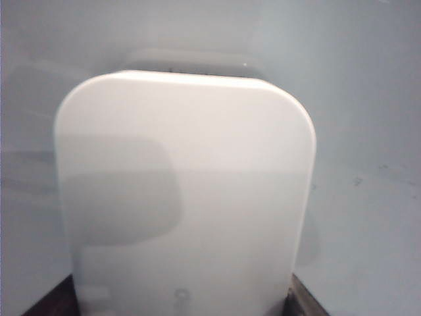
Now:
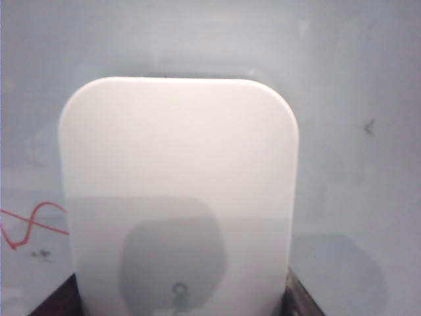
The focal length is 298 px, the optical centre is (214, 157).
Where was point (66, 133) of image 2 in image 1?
moved
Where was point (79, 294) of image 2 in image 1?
on the gripper
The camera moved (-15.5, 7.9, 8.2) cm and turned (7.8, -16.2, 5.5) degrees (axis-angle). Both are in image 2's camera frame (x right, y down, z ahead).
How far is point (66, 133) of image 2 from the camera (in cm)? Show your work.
Match in image 1: it moved, so can't triangulate
Estimated depth: about 7.5 cm
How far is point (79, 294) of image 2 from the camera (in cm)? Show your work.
Match in image 1: it moves with the camera, so can't triangulate
Estimated depth: about 8.3 cm
